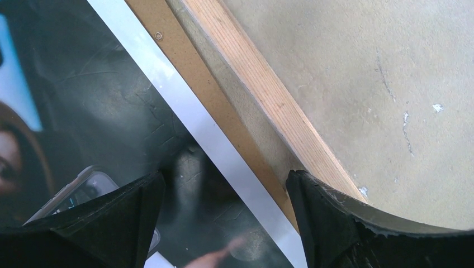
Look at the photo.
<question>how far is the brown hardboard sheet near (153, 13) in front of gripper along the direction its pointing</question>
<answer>2.4 in</answer>
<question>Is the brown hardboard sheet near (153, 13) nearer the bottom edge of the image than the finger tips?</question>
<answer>no</answer>
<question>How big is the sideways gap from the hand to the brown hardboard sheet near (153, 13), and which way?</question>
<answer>1.6 in to the left</answer>
